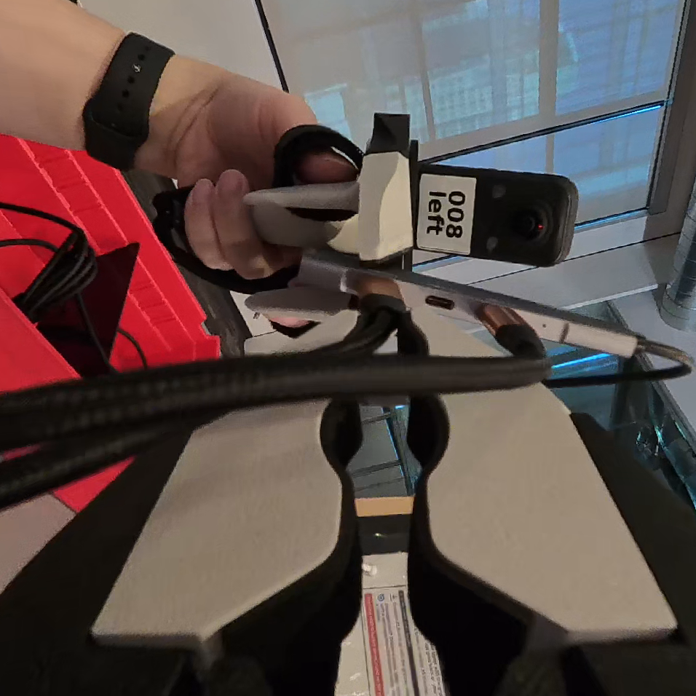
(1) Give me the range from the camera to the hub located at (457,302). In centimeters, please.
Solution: 17.2 cm
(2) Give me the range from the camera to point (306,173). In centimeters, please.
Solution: 23.2 cm
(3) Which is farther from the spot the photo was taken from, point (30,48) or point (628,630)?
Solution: point (30,48)
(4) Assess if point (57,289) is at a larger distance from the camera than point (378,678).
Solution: no
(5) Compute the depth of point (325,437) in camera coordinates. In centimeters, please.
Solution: 9.5 cm
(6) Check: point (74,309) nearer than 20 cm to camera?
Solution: no
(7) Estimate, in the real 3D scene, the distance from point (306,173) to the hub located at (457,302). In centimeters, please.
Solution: 9.4 cm
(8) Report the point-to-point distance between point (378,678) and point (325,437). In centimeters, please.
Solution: 48.3 cm
